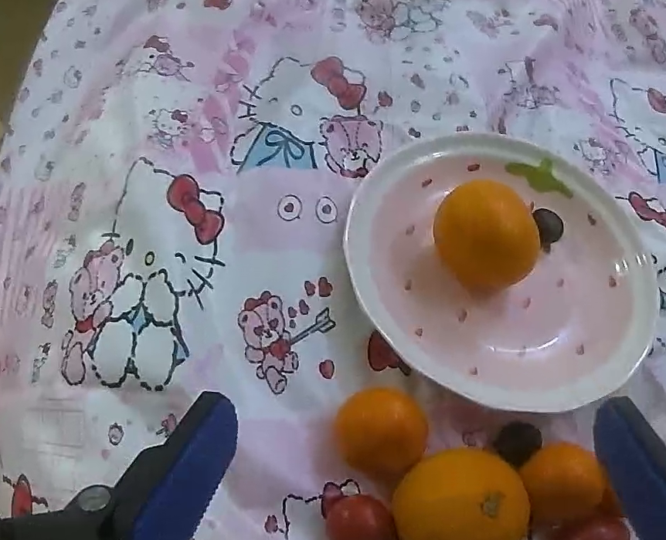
What distance is point (558, 291) from the camera at? (in inches)
about 10.8 inches

What distance is point (538, 140) from the camera at? (in inches)
about 13.1 inches

What distance is point (633, 3) from the camera at? (in inches)
about 16.1 inches

